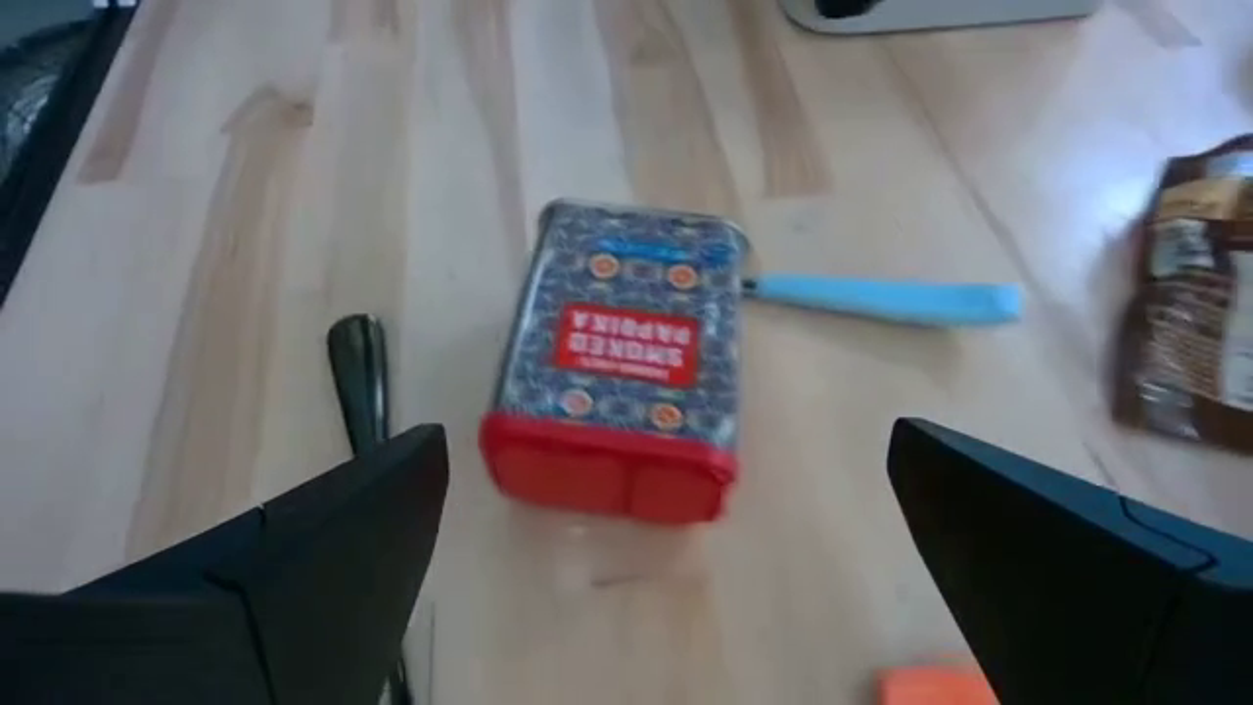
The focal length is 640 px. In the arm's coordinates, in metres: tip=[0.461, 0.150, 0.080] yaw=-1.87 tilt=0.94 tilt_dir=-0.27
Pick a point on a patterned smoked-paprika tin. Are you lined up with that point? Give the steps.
Patterned smoked-paprika tin: pixel (607, 433)
Where the gripper would land if it went straight down: (673, 579)
Error right in the picture ~ -0.016 m
Error up in the picture ~ 0.022 m
Picture right, in the arm's axes = (cos(yaw), sin(yaw)) = (cos(-1.87), sin(-1.87)) = (-0.295, -0.956)
Picture up, in the arm's axes = (-sin(yaw), cos(yaw)) = (0.956, -0.295)
Move = error right * picture right + error up * picture up = -0.016 * (-0.295, -0.956) + 0.022 * (0.956, -0.295) = (0.026, 0.009) m
New position = tip + move = (0.461, 0.150) + (0.026, 0.009) = (0.487, 0.159) m
Length of the move = sqrt(0.026**2 + 0.009**2) = 0.028 m
Lined up (within 0.02 m)? 0.028 >= 0.02, so no
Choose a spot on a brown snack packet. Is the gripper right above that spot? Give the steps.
Brown snack packet: pixel (1185, 335)
Where the gripper would land if it went straight down: (673, 579)
Error right in the picture ~ 0.181 m
Error up in the picture ~ 0.079 m
Picture right, in the arm's axes = (cos(yaw), sin(yaw)) = (cos(-1.87), sin(-1.87)) = (-0.295, -0.956)
Picture up, in the arm's axes = (-sin(yaw), cos(yaw)) = (0.956, -0.295)
Move = error right * picture right + error up * picture up = 0.181 * (-0.295, -0.956) + 0.079 * (0.956, -0.295) = (0.022, -0.196) m
New position = tip + move = (0.461, 0.150) + (0.022, -0.196) = (0.483, -0.046) m
Length of the move = sqrt(0.022**2 + (-0.196)**2) = 0.197 m
Lined up (within 0.02 m)? 0.197 >= 0.02, so no
